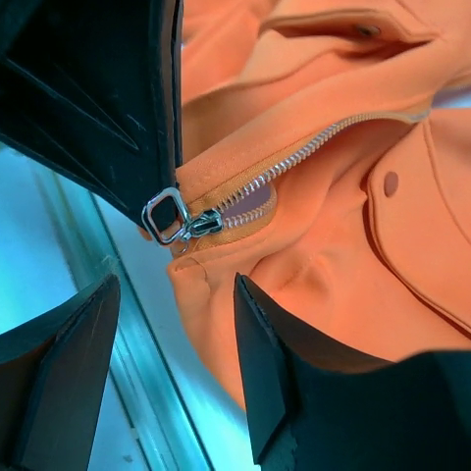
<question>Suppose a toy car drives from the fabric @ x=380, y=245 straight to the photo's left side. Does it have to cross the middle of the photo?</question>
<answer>yes</answer>
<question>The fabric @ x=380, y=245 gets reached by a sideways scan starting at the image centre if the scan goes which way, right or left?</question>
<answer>right</answer>
